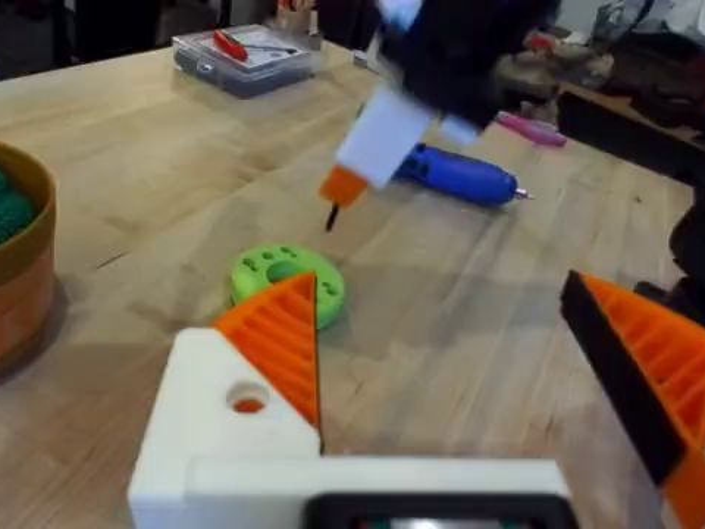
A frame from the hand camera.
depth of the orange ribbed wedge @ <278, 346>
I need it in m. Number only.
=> 0.13
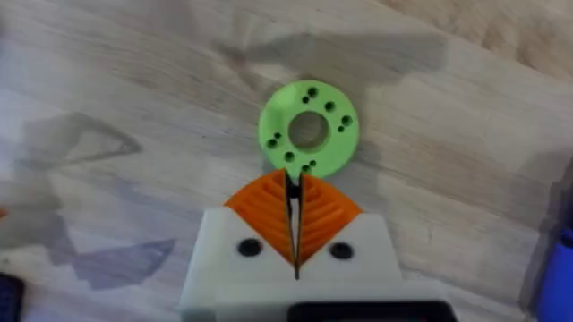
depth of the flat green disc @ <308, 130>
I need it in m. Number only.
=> 0.31
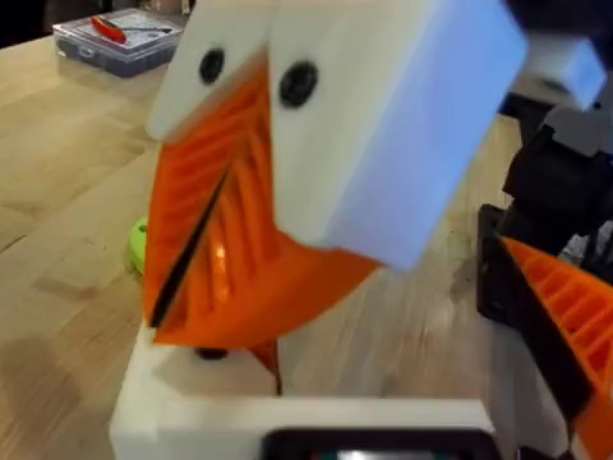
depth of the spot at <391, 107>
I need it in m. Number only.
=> 0.09
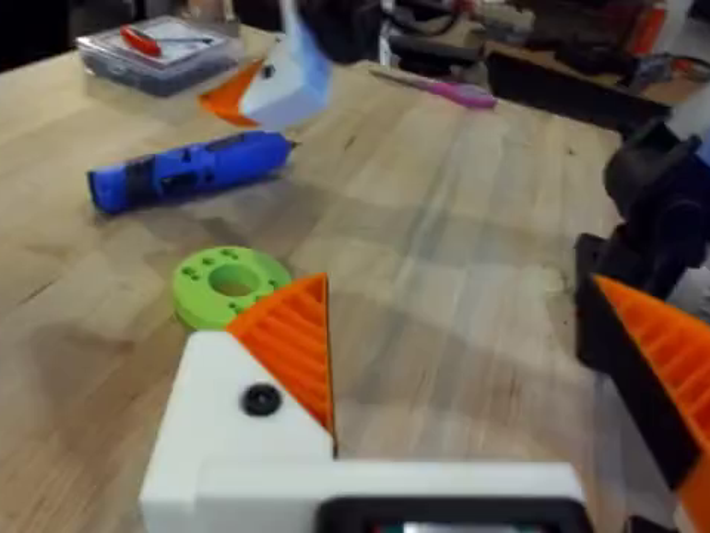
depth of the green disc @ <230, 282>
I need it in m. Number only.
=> 0.42
